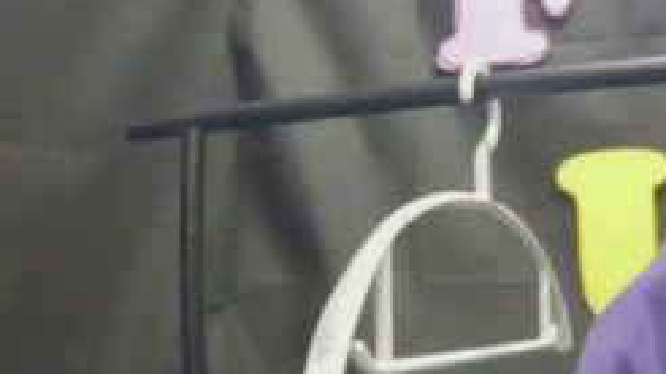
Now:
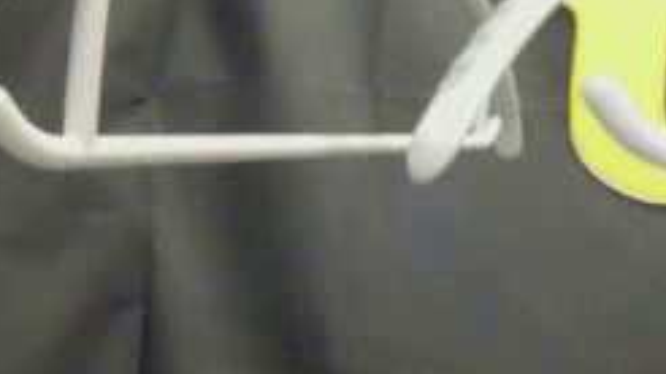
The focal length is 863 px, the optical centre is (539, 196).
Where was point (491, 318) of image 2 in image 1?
out of view
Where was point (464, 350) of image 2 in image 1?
out of view
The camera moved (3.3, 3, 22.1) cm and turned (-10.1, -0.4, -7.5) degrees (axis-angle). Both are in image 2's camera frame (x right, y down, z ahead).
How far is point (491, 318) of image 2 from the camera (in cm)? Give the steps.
In image 1: out of view, so can't triangulate
Depth ≈ 89.9 cm
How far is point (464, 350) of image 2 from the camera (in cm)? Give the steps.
In image 1: out of view, so can't triangulate
Depth ≈ 90.1 cm
